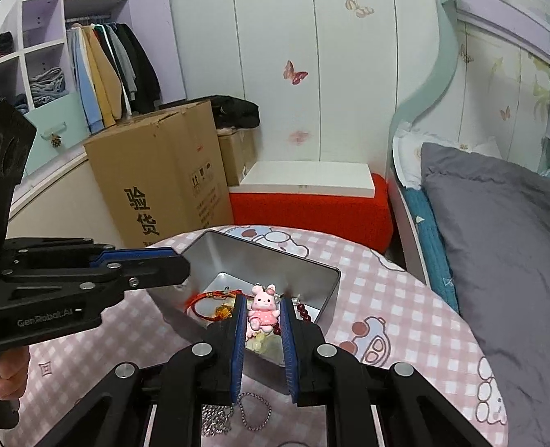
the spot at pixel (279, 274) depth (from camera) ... 23.6 cm
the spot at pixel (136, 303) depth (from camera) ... 25.8 cm
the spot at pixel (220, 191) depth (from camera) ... 104.2 cm
